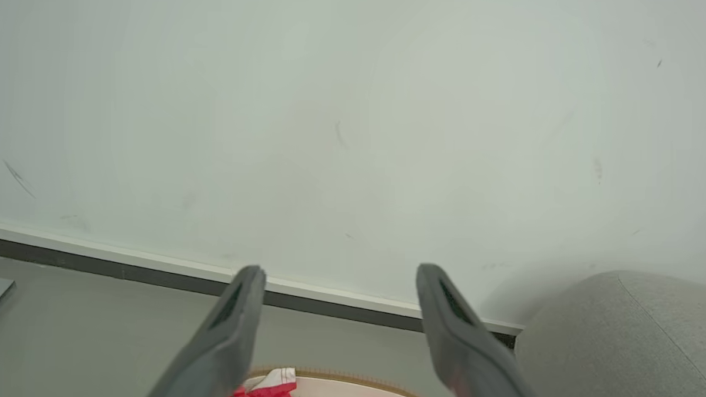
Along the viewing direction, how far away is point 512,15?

It's about 53 cm away.

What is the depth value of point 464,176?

Estimated at 64 cm.

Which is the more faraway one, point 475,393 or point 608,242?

Point 608,242 is more distant.

